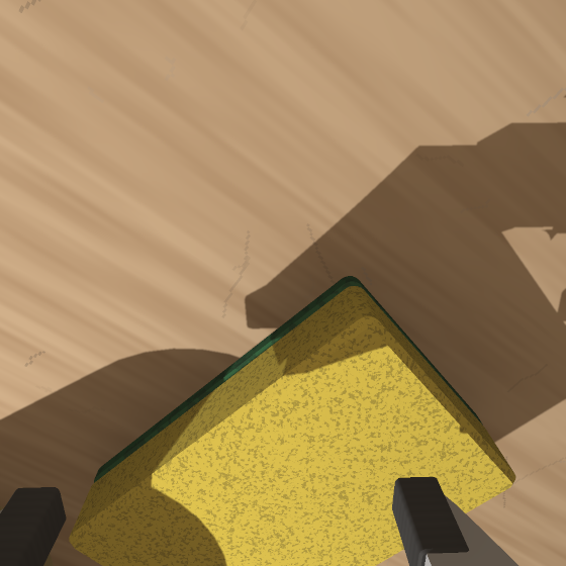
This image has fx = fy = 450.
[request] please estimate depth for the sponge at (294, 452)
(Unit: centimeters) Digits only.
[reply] 11.8
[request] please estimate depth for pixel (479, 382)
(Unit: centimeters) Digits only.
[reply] 14.6
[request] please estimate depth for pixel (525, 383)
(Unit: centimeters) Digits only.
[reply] 14.6
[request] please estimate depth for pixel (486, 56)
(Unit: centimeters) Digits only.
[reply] 10.8
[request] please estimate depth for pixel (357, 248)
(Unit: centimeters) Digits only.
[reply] 12.6
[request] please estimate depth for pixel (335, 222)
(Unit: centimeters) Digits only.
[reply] 12.3
